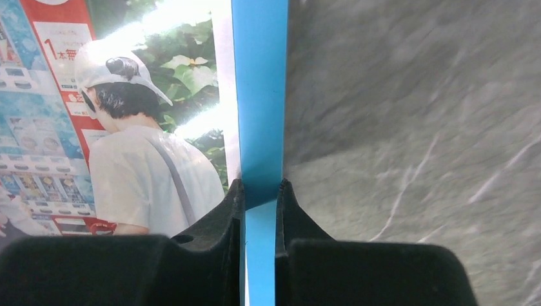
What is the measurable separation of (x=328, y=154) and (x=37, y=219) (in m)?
0.204

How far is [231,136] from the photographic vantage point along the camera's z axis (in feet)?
0.503

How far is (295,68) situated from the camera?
13.3 cm

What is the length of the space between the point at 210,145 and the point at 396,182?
4.37 inches

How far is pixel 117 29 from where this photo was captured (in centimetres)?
12.6

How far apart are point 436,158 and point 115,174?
0.188 meters

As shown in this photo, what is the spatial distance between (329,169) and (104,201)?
146mm

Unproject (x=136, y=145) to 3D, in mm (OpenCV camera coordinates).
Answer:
(-76, -4, 159)

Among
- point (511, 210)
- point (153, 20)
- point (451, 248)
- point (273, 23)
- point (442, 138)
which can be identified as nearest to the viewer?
point (273, 23)

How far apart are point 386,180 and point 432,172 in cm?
2.6

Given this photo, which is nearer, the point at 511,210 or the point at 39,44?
the point at 39,44

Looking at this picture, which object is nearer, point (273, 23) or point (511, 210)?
point (273, 23)

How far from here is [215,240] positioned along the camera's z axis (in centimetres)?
7.2

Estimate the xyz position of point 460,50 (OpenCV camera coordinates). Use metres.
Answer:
(0.086, -0.046, 0.123)

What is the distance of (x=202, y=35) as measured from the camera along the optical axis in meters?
0.126

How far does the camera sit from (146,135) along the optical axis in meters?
0.155

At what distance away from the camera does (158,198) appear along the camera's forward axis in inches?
7.05

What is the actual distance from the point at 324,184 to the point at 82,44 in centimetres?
14.5

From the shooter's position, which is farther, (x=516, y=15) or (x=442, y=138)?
(x=442, y=138)

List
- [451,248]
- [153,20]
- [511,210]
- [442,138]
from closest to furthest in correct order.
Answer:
[153,20] < [442,138] < [511,210] < [451,248]

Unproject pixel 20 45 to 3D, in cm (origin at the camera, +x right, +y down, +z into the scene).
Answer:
(-11.7, -5.1, 13.2)

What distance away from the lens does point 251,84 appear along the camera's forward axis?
0.114 meters

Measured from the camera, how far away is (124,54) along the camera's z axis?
0.433 ft
